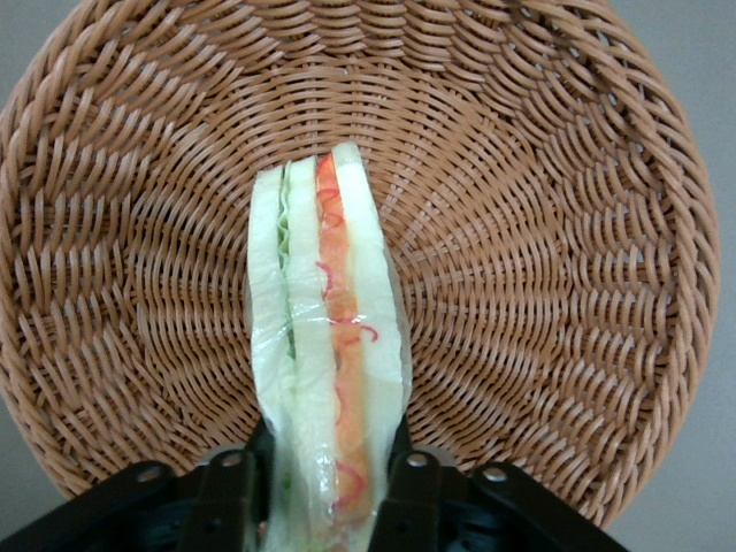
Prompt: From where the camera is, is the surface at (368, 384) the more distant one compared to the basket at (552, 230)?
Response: Nope

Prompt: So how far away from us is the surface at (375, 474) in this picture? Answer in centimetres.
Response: 12.3 cm

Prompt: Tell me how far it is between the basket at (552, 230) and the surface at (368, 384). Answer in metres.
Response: 0.132 m

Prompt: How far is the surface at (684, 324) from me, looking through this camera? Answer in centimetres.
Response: 16.9 cm

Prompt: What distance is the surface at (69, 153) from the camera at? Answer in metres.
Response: 0.180 m

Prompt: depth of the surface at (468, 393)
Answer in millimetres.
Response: 227 mm

